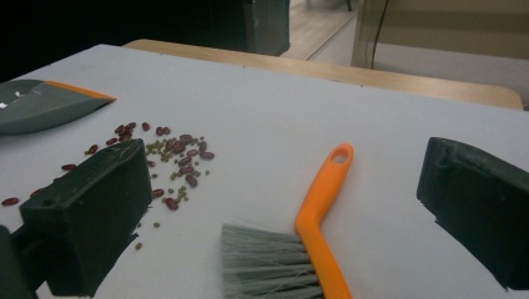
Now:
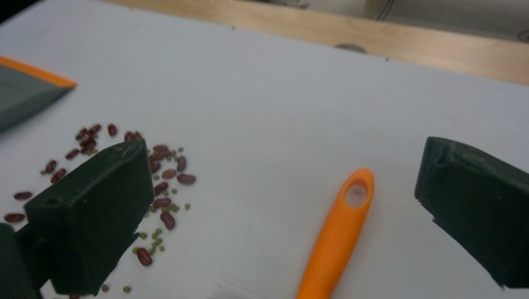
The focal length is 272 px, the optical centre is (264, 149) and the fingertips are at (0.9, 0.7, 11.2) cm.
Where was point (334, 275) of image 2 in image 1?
[325, 207]
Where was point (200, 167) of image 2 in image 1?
[217, 148]
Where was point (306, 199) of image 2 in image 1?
[301, 166]
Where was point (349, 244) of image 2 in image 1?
[336, 186]
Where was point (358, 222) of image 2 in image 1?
[342, 172]
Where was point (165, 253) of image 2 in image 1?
[188, 202]
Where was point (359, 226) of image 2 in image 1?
[343, 175]
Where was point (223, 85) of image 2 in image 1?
[236, 100]
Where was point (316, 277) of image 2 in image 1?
[310, 206]
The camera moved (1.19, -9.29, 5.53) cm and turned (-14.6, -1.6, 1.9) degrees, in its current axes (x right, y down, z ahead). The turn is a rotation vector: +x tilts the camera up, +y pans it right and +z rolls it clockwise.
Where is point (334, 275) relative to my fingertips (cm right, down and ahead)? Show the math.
Same point in image 1: (325, 207)
Lens distortion: small
With the camera's turn undone = (325, 207) rotated by (14.6, 1.6, -1.9) degrees = (332, 135)
Shift in y = 135 - 275 = -140 px
Pixels from centre = 135 - 149 = -14 px
Depth = (focal length · move down - pixels from centre · move ahead) / shift = (272 · (-9.29) - (-14) · 5.53) / (-140) = (-2526.88 - (-77.42)) / (-140) = -2449.46 / (-140) = 17.5 cm
Right of the camera = (x - centre x) · depth / focal length = (334 - 264) · 17.5 / 272 = 4.5 cm
Down from the camera = (y - centre y) · depth / focal length = (275 - 149) · 17.5 / 272 = 8.1 cm
From the fingertips = (right, down, depth) - fingertips = (4.5, 8.1, 17.5) - (0.9, 0.7, 11.2) = (3.6, 7.4, 6.3) cm
Between the fingers? no
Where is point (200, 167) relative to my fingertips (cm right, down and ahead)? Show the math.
Same point in image 1: (217, 148)
Lens distortion: small
With the camera's turn undone = (217, 148) rotated by (14.6, 1.6, -1.9) degrees = (222, 79)
Shift in y = 79 - 167 = -88 px
Pixels from centre = 79 - 149 = -70 px
Depth = (focal length · move down - pixels from centre · move ahead) / shift = (272 · (-9.29) - (-70) · 5.53) / (-88) = (-2526.88 - (-387.1)) / (-88) = -2139.78 / (-88) = 24.3 cm
Right of the camera = (x - centre x) · depth / focal length = (200 - 264) · 24.3 / 272 = -5.7 cm
Down from the camera = (y - centre y) · depth / focal length = (167 - 149) · 24.3 / 272 = 1.6 cm
From the fingertips = (right, down, depth) - fingertips = (-5.7, 1.6, 24.3) - (0.9, 0.7, 11.2) = (-6.6, 0.9, 13.1) cm
Between the fingers? no
